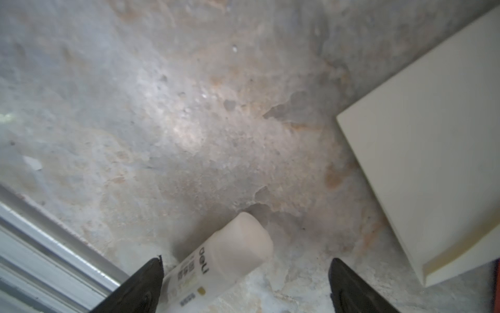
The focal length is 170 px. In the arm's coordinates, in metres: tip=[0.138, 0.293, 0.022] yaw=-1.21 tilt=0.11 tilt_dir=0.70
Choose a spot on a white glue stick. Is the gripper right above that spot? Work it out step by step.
White glue stick: at (188, 285)
Where the gripper would land: (239, 251)
Gap right in the image ≈ -0.024 m
Gap up in the image ≈ 0.001 m
Image right, in the arm's axes = (cos(yaw), sin(yaw)) = (cos(-1.21), sin(-1.21)) = (0.353, -0.936)
Image up, in the arm's axes = (-sin(yaw), cos(yaw)) = (0.936, 0.353)
Move = gap right × image right + gap up × image up = -0.024 × (0.353, -0.936) + 0.001 × (0.936, 0.353) = (-0.008, 0.023) m
Goal = tip + move = (0.138, 0.293) + (-0.008, 0.023) = (0.130, 0.316) m
Length of the move = √((-0.008)² + 0.023²) = 0.024 m
Lined up (within 0.02 m)? 0.024 ≥ 0.02, so no
